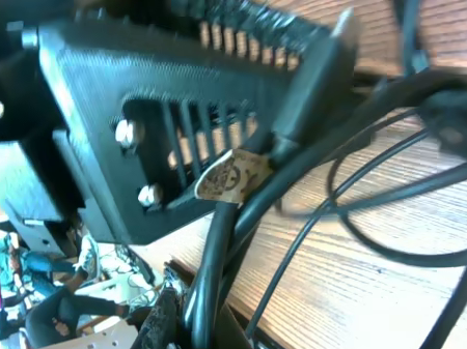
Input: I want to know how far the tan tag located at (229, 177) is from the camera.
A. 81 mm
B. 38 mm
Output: A
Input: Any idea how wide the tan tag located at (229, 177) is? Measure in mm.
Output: 16 mm
